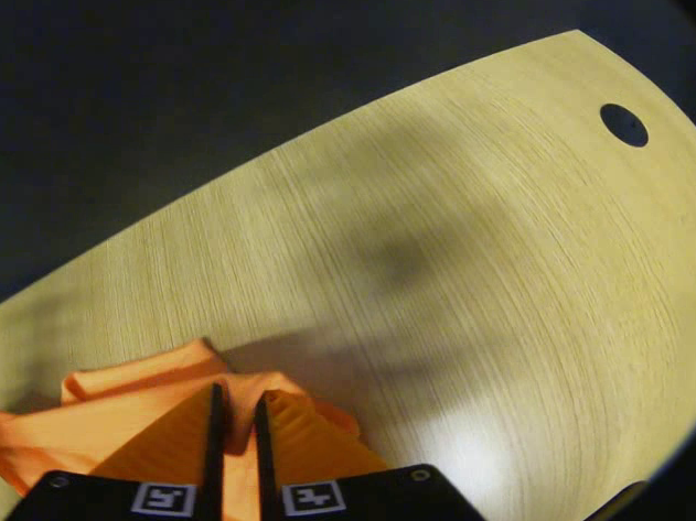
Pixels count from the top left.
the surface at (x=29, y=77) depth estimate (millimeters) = 114
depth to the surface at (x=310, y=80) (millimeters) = 239
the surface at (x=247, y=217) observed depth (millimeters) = 274
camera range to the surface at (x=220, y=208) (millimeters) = 282
